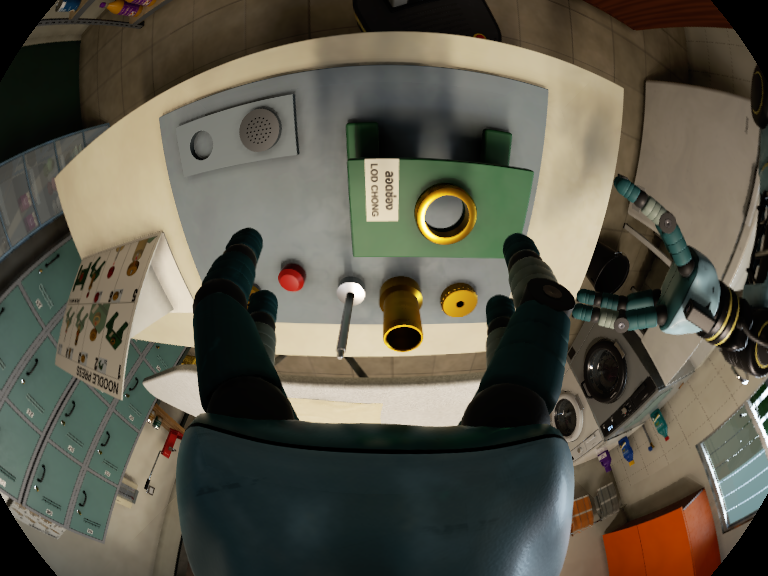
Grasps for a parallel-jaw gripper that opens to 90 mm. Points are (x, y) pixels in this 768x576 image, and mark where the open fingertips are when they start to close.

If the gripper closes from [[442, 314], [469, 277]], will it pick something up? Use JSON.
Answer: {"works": true}

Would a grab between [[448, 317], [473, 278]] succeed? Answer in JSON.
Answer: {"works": true}

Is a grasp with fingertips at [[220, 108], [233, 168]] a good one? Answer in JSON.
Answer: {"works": true}

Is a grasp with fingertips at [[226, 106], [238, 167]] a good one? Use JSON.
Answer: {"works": true}

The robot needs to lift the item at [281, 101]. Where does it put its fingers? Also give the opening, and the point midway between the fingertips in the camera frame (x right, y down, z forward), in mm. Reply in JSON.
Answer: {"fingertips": [[228, 105], [236, 168]], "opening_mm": 90, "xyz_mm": [-202, -200, 267]}

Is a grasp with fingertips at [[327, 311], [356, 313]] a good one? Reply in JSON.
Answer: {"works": false, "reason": "misses"}

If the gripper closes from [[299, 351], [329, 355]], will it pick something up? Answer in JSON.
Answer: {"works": false, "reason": "misses"}

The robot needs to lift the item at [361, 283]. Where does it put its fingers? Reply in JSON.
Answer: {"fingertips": [[329, 336], [356, 340]]}

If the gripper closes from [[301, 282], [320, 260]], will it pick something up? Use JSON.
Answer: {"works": false, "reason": "finger_hits_object"}

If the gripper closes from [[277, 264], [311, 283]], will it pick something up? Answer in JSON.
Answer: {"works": true}

